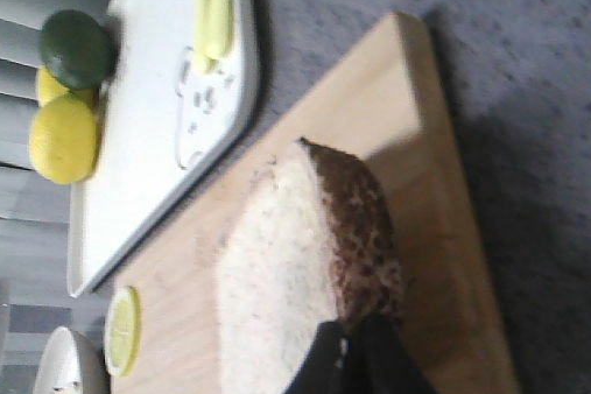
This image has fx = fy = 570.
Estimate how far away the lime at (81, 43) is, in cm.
54.5
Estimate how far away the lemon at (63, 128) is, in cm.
55.7
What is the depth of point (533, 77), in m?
0.17
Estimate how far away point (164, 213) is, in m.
0.41
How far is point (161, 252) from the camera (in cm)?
35.4
